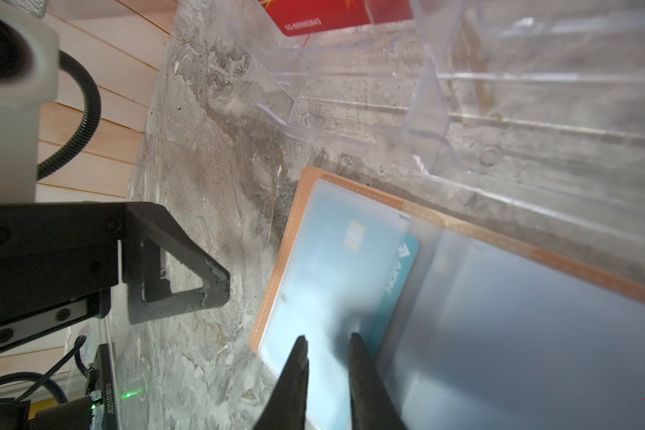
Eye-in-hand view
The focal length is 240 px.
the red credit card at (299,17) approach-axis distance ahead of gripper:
76mm
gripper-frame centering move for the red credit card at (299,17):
left by 15mm, then up by 114mm
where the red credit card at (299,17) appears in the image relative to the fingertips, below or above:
above
